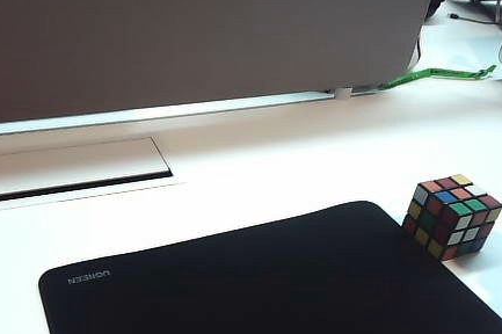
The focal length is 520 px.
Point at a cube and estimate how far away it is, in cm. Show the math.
Pixel: (452, 216)
Endpoints: (414, 194), (486, 239)
Apparent span = sqrt((486 - 414)^2 + (239 - 194)^2) = 85 px
True span: about 8.1 cm
Depth = focal length * true span / apparent span = 520 * 8.1 / 85 = 49.6 cm
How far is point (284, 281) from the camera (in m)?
0.473
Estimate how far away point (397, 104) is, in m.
0.796
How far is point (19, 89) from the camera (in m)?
0.611
